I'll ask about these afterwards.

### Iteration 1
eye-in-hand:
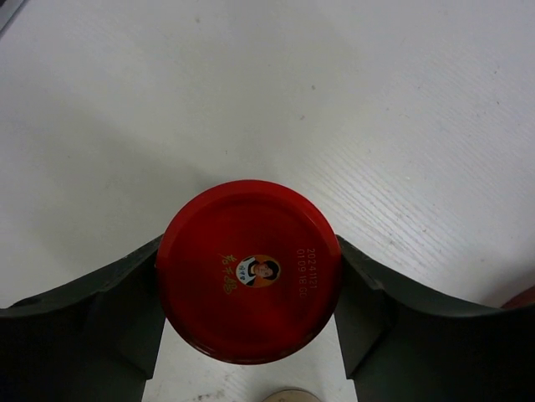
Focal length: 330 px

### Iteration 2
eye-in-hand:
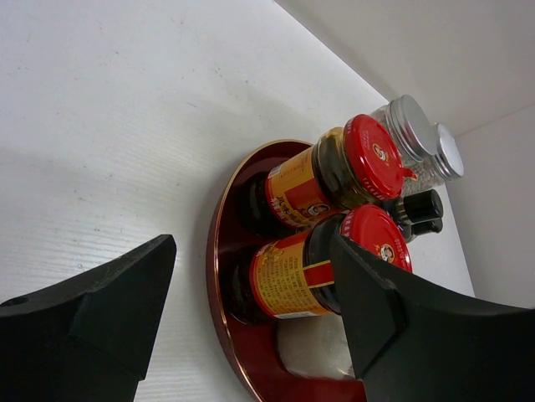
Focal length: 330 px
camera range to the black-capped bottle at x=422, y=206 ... 26.0 centimeters.
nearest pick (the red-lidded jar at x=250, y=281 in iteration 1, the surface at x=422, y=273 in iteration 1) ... The red-lidded jar at x=250, y=281 in iteration 1.
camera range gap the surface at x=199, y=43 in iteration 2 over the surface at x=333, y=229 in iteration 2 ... 15.8 centimeters.
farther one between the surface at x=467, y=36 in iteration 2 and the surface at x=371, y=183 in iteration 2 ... The surface at x=467, y=36 in iteration 2.
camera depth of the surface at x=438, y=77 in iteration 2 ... 67.6 centimeters.
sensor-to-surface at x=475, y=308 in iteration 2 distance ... 6.5 centimeters.
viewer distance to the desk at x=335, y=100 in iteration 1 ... 24.6 centimeters.
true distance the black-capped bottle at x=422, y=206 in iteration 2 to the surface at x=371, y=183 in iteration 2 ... 7.3 centimeters.
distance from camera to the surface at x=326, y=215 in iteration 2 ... 25.8 centimeters.
